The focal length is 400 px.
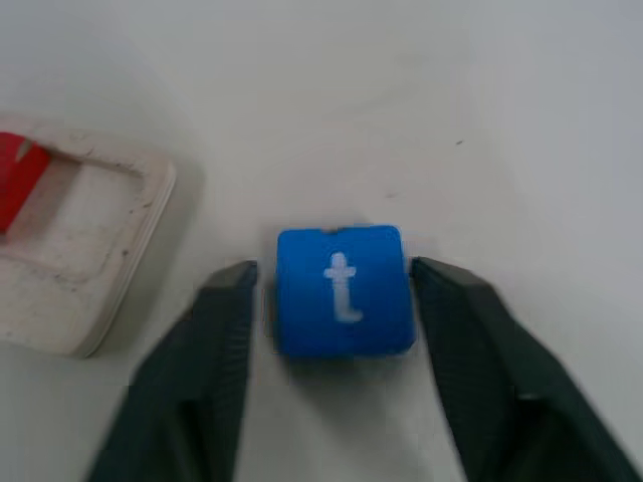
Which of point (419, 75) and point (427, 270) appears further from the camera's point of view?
point (419, 75)

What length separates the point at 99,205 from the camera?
4.42 inches

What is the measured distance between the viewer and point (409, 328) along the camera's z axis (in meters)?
0.09

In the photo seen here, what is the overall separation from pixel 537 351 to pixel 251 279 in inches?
2.42

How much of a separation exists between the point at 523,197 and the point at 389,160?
0.131ft

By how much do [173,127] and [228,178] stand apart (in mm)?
26

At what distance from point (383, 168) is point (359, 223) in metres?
0.02

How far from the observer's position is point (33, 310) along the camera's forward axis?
0.10 metres

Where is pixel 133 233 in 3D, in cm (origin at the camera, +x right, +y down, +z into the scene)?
(-4.7, -0.2, 10.1)

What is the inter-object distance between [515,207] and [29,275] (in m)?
0.13

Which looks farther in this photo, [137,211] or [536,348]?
[137,211]

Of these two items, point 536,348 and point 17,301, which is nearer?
point 536,348

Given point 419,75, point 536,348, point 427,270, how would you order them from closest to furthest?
point 536,348 → point 427,270 → point 419,75

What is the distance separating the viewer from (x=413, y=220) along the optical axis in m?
0.11

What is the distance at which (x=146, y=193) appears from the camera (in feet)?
0.35

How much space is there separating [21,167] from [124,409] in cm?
8.7

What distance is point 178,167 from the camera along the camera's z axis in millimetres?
118

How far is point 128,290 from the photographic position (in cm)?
10.5

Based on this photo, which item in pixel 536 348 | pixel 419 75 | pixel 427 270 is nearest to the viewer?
pixel 536 348

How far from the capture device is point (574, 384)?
2.52 inches

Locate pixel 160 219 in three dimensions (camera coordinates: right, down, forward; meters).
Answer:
(-0.043, -0.006, 0.111)

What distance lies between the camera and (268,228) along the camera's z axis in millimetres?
112

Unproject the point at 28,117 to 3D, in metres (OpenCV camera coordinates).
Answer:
(-0.086, -0.037, 0.118)
